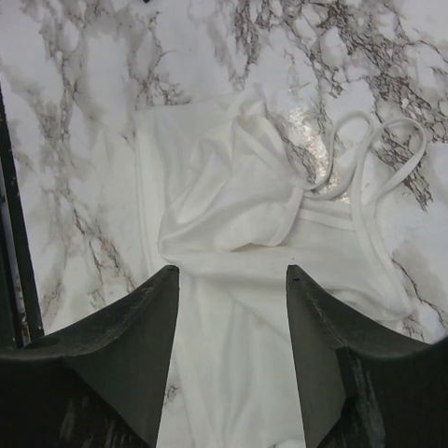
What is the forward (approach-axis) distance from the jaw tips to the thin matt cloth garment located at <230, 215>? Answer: Around 11.6 cm
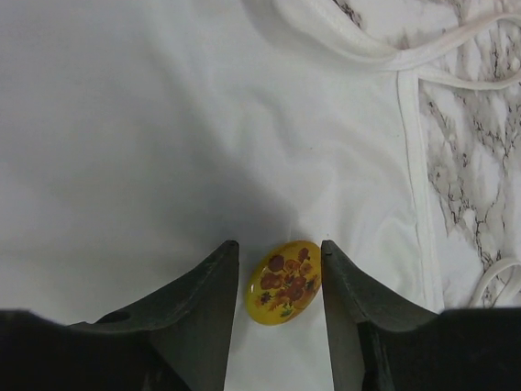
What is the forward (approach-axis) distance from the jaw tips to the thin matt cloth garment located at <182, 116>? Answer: Around 2.8 cm
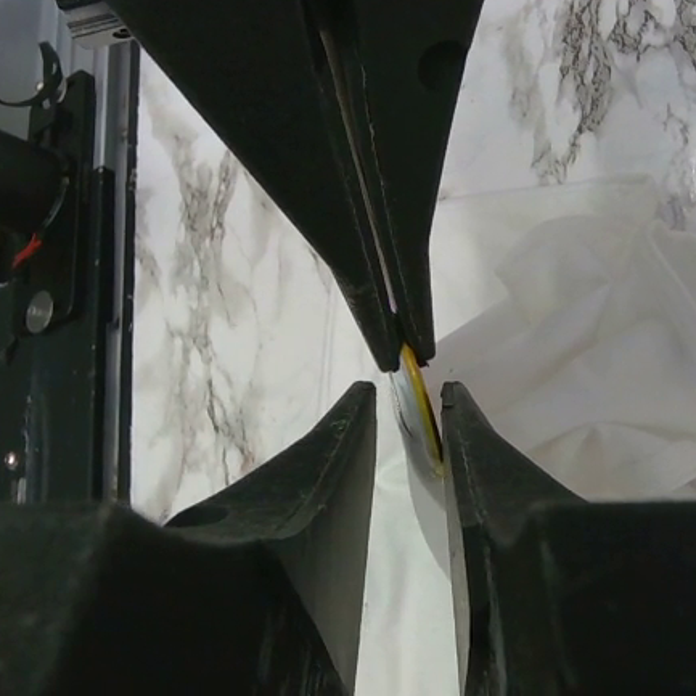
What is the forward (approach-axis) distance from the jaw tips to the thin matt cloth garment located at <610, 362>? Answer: Around 3.0 cm
